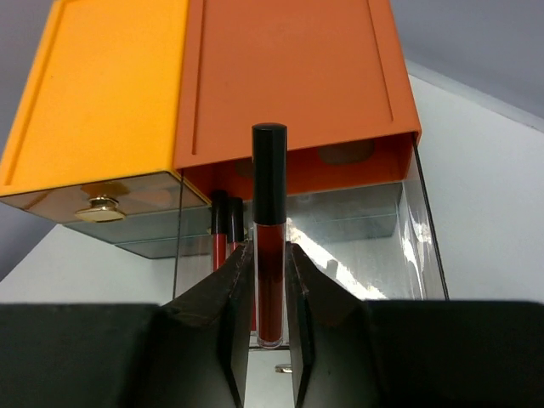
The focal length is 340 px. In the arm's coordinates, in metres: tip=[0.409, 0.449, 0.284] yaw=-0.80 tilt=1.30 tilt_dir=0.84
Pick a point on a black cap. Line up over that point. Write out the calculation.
Black cap: at (269, 213)
Going straight down, the gripper lands at: (269, 249)
Error right in the picture ≈ 0.006 m
Error up in the picture ≈ 0.006 m
Picture right, in the arm's axes = (cos(yaw), sin(yaw)) = (cos(-0.80), sin(-0.80)) = (0.697, -0.717)
Picture up, in the arm's axes = (-sin(yaw), cos(yaw)) = (0.717, 0.697)
Move = error right × picture right + error up × picture up = 0.006 × (0.697, -0.717) + 0.006 × (0.717, 0.697) = (0.008, 0.000) m
Target = tip + move = (0.409, 0.449) + (0.008, 0.000) = (0.417, 0.449) m
Length of the move = √(0.008² + 0.000²) = 0.008 m
Already lined up (within 0.02 m)? 0.008 < 0.02, so yes
